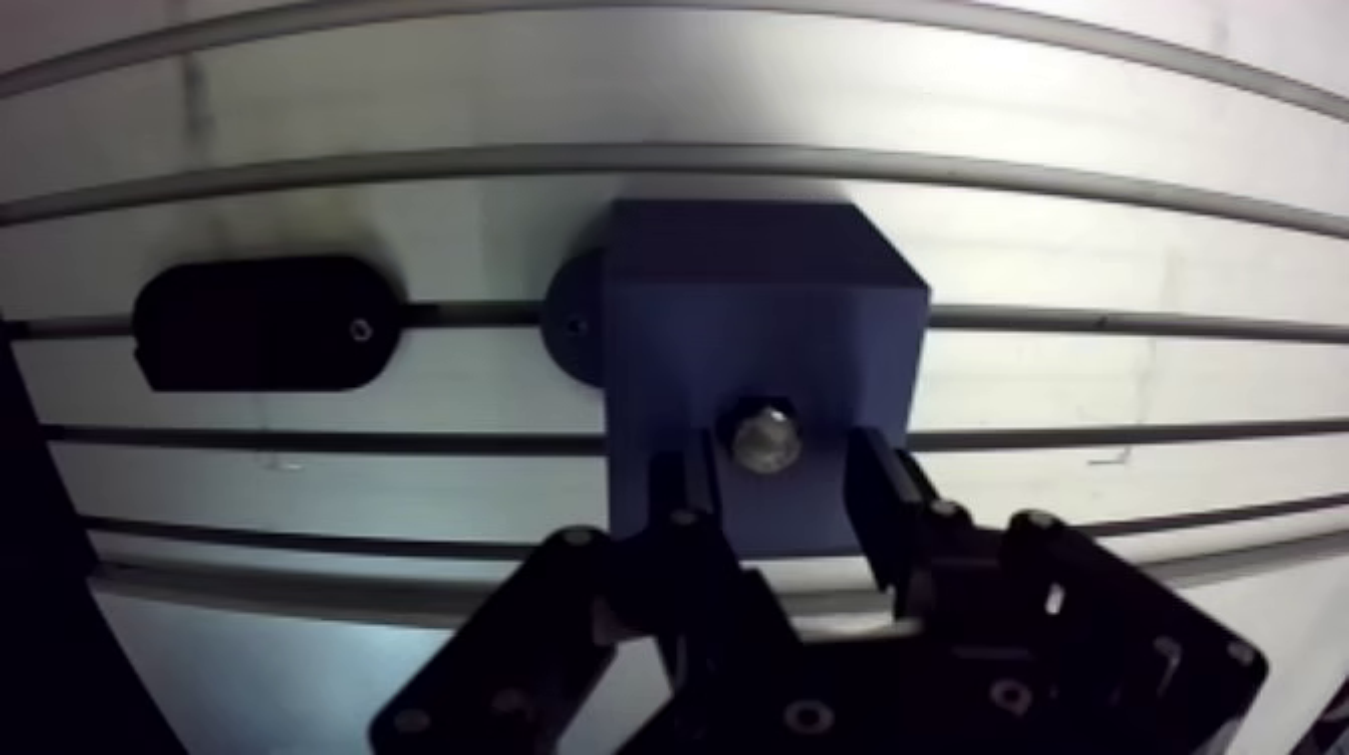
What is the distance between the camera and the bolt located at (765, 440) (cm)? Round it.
18
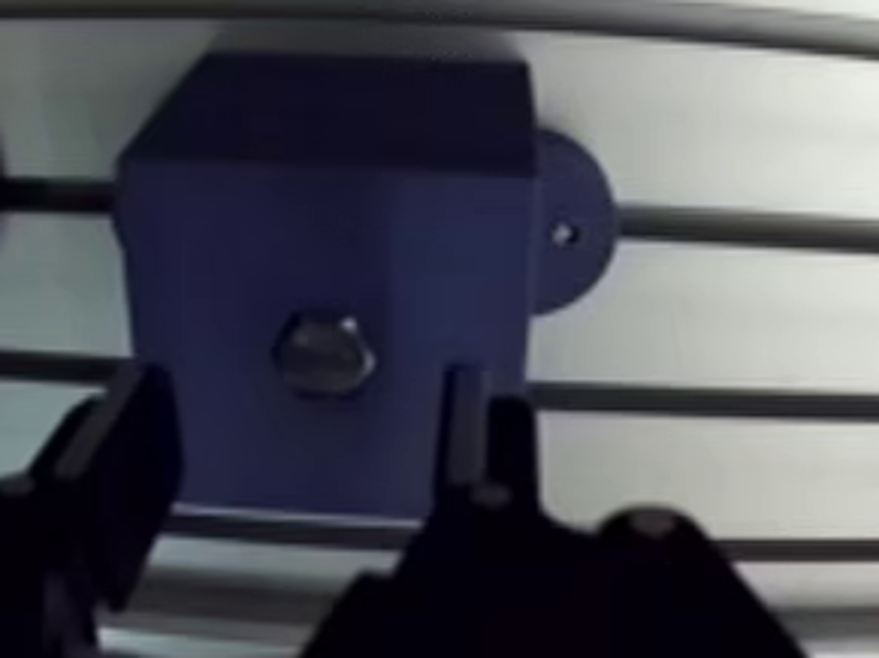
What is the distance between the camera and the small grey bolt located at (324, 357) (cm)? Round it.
21
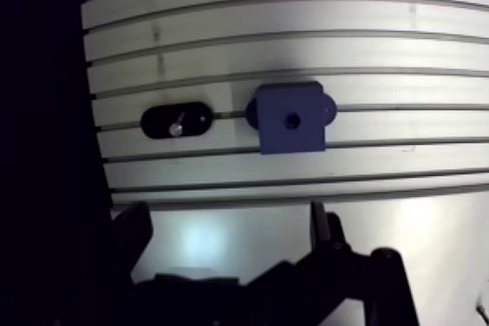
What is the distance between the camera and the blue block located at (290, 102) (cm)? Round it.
36
